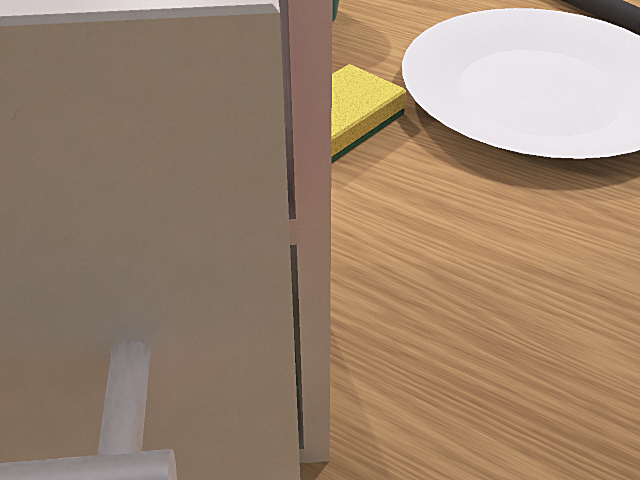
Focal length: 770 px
From where the picture was taken, the plate at x=531, y=81 is about 71.2 cm away.
Looking through the camera, the spot at x=345, y=235 is about 56.5 cm away.
The estimated distance from the spot at x=253, y=331 to the plate at x=531, y=81 is 61.6 cm.
Looking through the camera, the spot at x=253, y=331 is about 15.7 cm away.
The camera sees the spot at x=57, y=95 at a depth of 11.6 cm.
The spot at x=455, y=59 sits 73.4 cm from the camera.
Along the camera's viewing axis, the spot at x=322, y=333 is 35.3 cm out.
